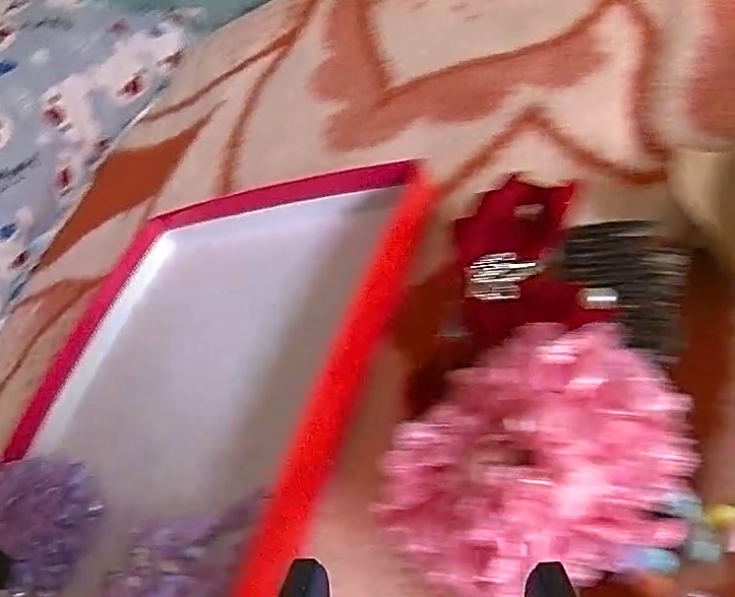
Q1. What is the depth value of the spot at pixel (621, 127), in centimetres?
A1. 32.5 cm.

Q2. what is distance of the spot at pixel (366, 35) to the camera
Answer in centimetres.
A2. 49.0 cm.

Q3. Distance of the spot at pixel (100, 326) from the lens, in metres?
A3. 0.380 m.

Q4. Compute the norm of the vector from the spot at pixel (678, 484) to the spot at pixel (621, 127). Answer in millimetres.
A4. 230 mm.

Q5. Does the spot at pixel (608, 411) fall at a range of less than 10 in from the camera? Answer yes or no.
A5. Yes.

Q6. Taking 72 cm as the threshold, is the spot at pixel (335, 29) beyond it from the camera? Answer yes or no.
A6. No.

